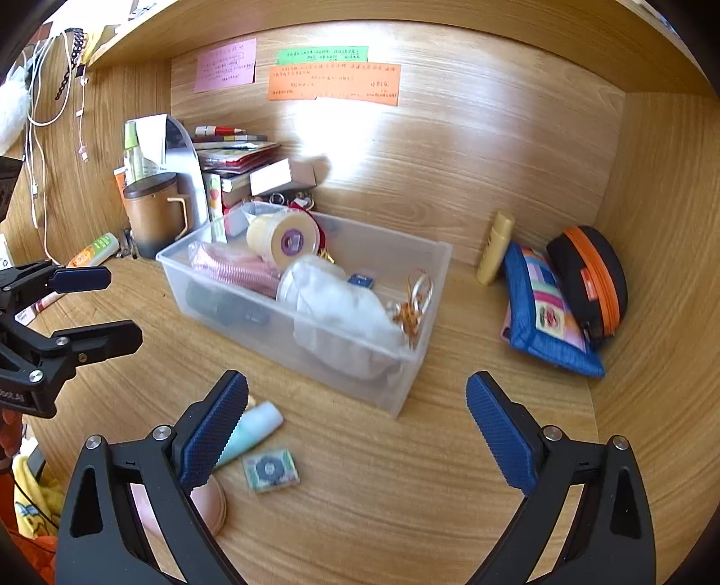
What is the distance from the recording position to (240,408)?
0.097m

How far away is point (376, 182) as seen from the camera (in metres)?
0.379

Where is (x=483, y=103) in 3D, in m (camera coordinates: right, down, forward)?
(0.164, -0.250, 0.262)

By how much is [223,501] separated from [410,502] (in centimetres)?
12.5

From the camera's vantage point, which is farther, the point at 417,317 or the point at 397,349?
the point at 417,317

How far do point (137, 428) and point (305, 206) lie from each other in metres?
0.339

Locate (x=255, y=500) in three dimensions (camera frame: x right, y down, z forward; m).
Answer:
(-0.065, 0.132, 0.139)

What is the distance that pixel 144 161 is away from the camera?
0.315 metres

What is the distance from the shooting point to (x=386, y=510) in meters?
0.143

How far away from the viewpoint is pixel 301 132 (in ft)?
1.198

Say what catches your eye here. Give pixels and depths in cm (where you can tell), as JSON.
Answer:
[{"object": "desk", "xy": [381, 495], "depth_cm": 15.2}, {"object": "clear bin", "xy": [404, 360]}]

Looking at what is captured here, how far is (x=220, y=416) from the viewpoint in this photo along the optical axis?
0.266ft

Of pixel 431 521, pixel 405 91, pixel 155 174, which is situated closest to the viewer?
pixel 431 521

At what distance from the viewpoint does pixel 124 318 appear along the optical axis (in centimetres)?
24.4

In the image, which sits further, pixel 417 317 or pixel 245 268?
pixel 245 268

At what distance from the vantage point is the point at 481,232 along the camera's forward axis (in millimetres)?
365

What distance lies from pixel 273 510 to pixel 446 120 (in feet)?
1.434

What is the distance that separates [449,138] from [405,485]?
1.252 feet
